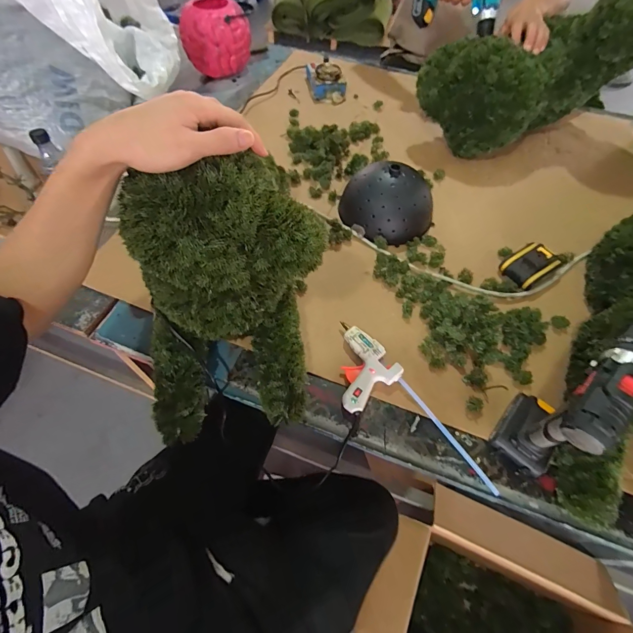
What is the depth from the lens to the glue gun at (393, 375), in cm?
53.2
